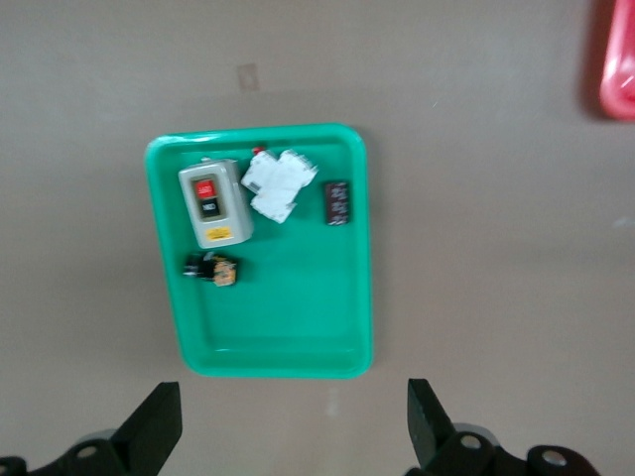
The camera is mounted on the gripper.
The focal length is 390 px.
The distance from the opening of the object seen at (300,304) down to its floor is 3 centimeters.
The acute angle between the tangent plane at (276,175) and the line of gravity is 88 deg.
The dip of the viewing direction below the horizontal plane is 71 deg.
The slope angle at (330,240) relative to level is 1 deg.
